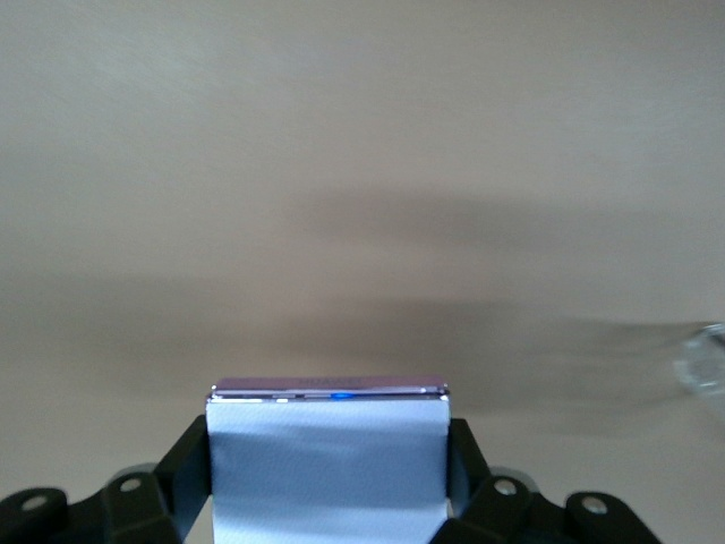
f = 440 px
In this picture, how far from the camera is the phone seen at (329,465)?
0.133 meters
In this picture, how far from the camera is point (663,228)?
0.316 meters
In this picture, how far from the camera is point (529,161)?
0.295 meters
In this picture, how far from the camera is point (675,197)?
0.309 meters
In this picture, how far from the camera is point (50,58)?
0.259 meters
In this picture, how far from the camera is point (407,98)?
0.278 meters
